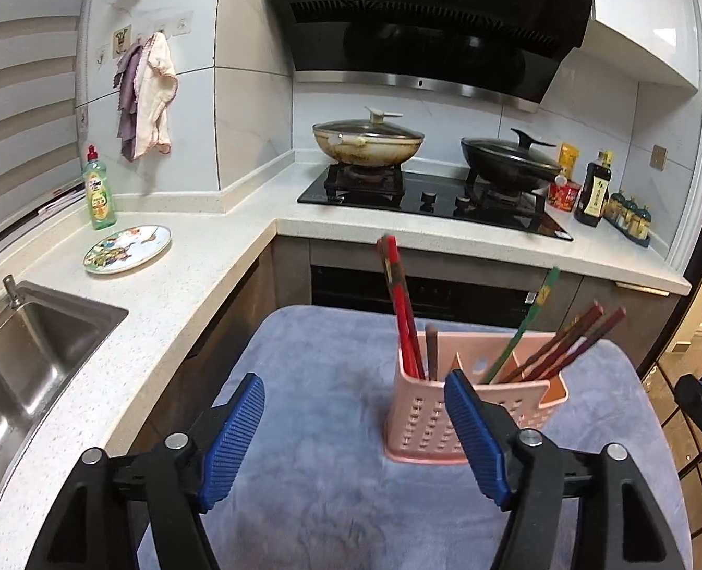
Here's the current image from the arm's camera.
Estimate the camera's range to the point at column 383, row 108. 1053 mm
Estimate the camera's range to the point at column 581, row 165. 1020 mm
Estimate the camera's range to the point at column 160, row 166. 671 mm
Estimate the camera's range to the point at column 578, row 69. 805 mm
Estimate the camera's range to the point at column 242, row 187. 783 mm
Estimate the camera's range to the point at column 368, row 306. 823 mm
